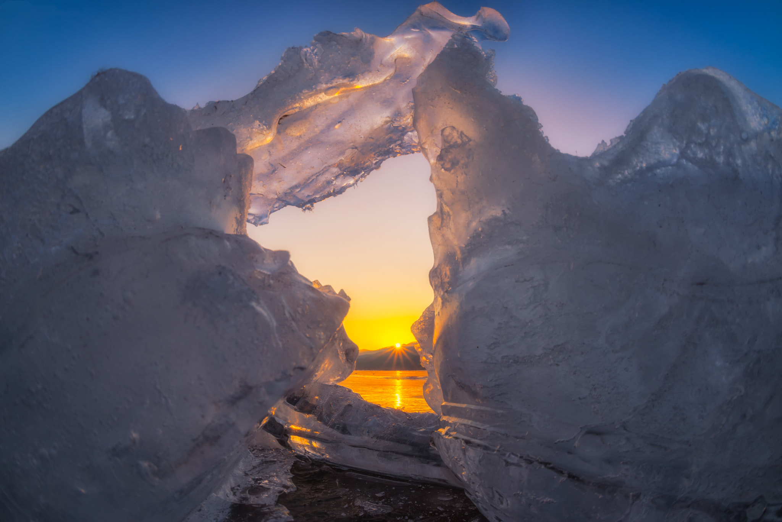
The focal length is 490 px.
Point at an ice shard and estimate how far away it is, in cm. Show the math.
Position in the image: (360, 434)
Edge pixels: (273, 409), (458, 480)
Span in pixels = sqrt((458 - 273)^2 + (480 - 409)^2) = 198 px
Real span: about 40.0 cm
Depth = focal length * real span / span in pixels = 490 * 40.0 / 198 = 99.0 cm
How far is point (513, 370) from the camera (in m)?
0.744
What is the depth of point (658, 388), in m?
0.715
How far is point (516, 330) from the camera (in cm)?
74.3
